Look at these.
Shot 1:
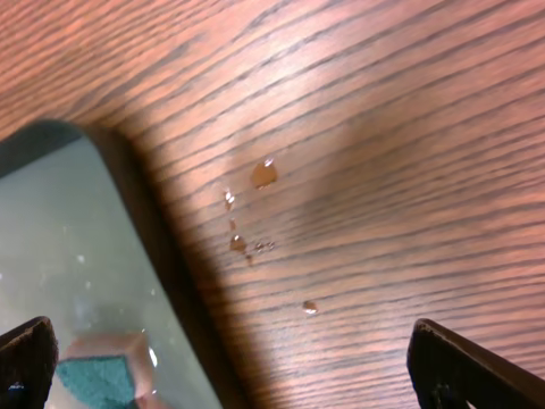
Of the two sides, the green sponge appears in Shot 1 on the left.
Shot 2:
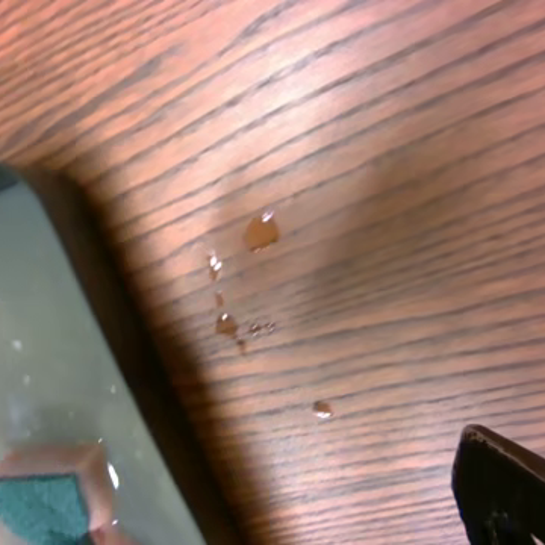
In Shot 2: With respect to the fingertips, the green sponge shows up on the left side of the frame.
